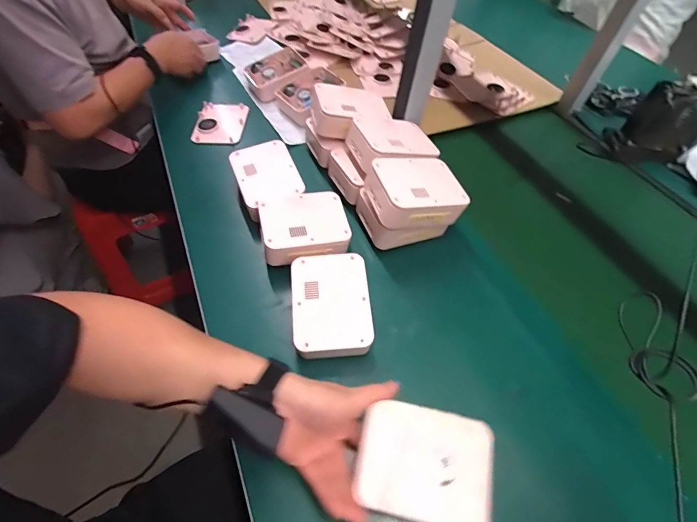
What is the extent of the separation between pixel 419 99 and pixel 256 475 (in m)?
0.592

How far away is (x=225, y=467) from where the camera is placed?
1.718 feet

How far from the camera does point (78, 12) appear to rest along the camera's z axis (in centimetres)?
58.1

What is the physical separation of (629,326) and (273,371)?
1.166ft

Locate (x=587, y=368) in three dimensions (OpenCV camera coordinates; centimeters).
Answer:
(29.6, 13.2, 48.9)

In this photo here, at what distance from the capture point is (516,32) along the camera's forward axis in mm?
1302

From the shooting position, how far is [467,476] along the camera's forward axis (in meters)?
0.384

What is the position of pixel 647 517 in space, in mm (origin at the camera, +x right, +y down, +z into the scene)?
(293, 252, 399)

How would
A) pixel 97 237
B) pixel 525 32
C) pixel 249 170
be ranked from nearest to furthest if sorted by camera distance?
1. pixel 249 170
2. pixel 97 237
3. pixel 525 32

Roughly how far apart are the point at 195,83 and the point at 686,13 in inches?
54.86

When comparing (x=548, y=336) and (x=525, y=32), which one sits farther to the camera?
(x=525, y=32)

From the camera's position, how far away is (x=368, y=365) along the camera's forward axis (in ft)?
1.624

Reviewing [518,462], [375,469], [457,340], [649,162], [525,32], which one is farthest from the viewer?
[525,32]

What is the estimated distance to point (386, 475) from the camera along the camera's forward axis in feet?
1.224

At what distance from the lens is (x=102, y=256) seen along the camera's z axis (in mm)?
1035

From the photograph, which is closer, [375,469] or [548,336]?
[375,469]

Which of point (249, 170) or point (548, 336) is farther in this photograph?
point (249, 170)

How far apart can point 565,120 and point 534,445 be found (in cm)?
71.1

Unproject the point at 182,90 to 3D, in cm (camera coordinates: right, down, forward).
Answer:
(-37.7, -38.5, 81.4)

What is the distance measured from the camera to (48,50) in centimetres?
55.2

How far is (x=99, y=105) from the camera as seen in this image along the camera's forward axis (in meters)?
0.631

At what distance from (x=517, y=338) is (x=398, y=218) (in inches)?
8.74

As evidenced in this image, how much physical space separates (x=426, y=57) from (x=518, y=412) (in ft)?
1.634
